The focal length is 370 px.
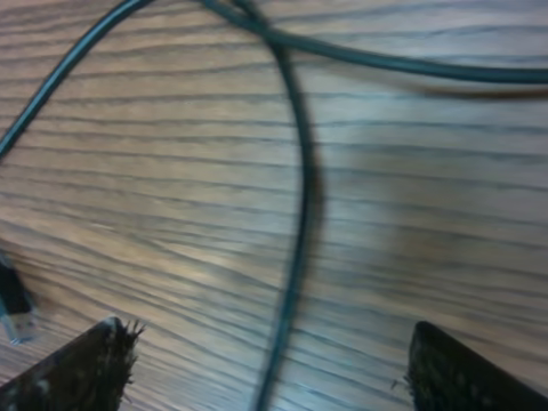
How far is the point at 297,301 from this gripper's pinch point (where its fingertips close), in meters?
0.048

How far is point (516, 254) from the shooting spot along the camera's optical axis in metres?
0.119

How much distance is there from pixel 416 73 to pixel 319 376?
115 millimetres

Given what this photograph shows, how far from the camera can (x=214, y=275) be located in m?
0.151

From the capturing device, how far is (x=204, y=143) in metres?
0.147

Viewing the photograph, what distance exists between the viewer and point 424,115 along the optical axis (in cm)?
12.3

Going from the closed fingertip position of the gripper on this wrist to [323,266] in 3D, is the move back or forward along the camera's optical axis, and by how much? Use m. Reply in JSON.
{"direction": "forward", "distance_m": 0.043}

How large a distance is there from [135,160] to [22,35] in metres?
0.082

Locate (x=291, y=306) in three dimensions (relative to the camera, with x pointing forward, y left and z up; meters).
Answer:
(0.143, -0.007, -0.039)

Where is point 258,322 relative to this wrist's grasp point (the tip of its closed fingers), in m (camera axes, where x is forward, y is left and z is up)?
(0.052, 0.006, -0.012)

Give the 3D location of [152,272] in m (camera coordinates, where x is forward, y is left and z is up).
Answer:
(0.159, 0.052, -0.029)

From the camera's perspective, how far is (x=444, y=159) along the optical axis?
12.3 centimetres

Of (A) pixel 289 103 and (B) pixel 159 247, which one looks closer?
(A) pixel 289 103

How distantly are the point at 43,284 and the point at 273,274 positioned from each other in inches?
4.57

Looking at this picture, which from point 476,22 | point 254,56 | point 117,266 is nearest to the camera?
point 476,22

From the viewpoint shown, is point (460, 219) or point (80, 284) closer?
point (460, 219)

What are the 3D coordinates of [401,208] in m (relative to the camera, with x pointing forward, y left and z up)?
(0.128, -0.044, -0.001)

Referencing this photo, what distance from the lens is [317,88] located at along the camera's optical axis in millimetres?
132

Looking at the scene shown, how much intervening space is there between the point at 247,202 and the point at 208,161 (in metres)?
0.023

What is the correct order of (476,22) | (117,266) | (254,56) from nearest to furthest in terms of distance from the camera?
(476,22) → (254,56) → (117,266)

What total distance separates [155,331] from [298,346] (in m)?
0.064

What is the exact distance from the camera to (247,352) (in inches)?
5.91

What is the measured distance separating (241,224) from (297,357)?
5.6 centimetres

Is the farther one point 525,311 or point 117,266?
point 117,266

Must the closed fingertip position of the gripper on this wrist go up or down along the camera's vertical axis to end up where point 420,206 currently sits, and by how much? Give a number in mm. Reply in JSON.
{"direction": "up", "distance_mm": 34}

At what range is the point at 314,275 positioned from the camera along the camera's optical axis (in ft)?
0.456

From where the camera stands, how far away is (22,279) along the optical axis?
0.594 feet
